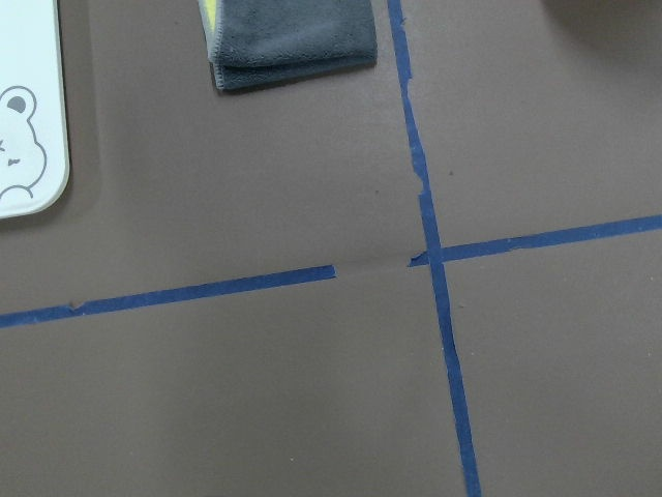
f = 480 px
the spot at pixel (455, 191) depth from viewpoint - 13.5 inches
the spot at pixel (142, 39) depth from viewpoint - 14.6 inches
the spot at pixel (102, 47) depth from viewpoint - 14.6 inches
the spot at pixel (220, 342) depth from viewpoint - 13.5 inches
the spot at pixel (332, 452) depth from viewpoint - 13.0 inches
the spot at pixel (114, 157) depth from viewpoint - 14.2 inches
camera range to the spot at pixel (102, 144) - 14.3 inches
